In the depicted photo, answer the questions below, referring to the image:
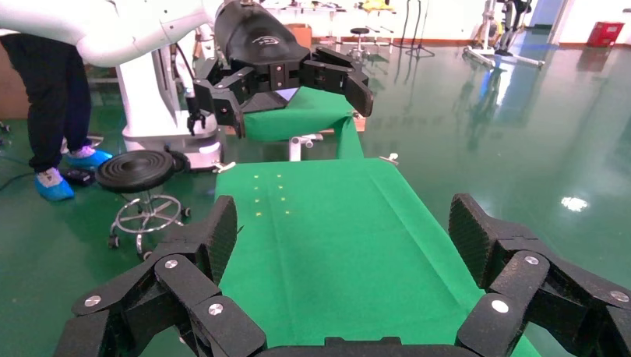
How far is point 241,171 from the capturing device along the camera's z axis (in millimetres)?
1033

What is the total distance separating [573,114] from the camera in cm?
285.2

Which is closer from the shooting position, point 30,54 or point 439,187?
point 30,54

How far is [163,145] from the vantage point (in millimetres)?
1965

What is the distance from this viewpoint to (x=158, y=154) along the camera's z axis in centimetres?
145.2

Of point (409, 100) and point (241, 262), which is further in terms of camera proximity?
point (409, 100)

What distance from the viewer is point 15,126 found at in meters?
2.459

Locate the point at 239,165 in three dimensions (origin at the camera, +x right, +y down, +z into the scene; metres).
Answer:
(-0.236, -0.040, 1.064)

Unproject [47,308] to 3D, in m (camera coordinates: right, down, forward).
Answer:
(-0.944, 0.457, 1.195)

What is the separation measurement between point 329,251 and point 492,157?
76.82 inches

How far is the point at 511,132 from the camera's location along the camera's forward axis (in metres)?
2.570

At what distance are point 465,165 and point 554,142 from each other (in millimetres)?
834

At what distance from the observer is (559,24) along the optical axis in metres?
4.805

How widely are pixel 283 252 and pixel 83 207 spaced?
1412 mm

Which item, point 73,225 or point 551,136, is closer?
point 73,225

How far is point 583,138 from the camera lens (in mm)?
2494

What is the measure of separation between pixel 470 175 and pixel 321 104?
112.5 cm
